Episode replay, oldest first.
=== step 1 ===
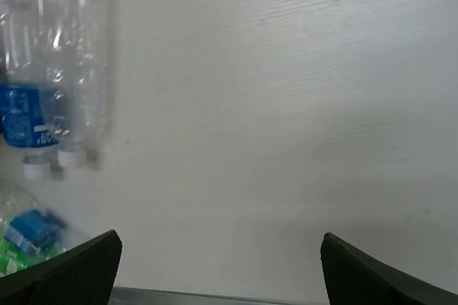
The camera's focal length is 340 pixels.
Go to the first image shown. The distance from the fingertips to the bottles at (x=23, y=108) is 350 mm.
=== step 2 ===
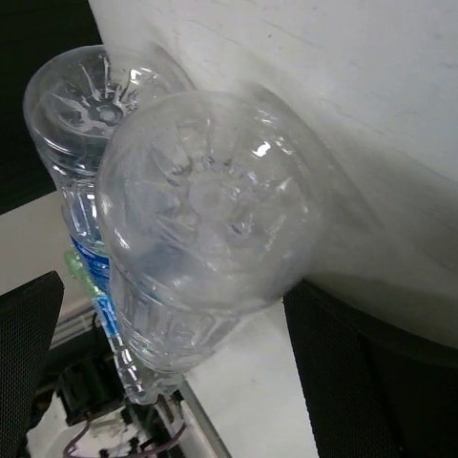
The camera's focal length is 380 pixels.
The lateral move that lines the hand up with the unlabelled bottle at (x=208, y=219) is 12 mm to the right.
